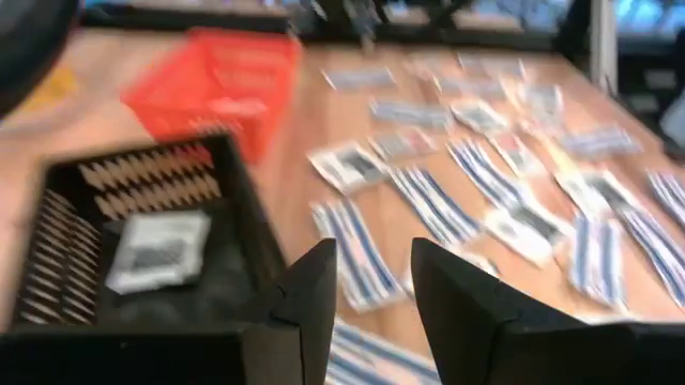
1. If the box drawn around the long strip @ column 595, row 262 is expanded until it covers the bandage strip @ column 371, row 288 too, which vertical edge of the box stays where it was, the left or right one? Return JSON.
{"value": "right"}
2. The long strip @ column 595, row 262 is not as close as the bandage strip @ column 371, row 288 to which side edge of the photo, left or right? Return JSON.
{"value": "left"}
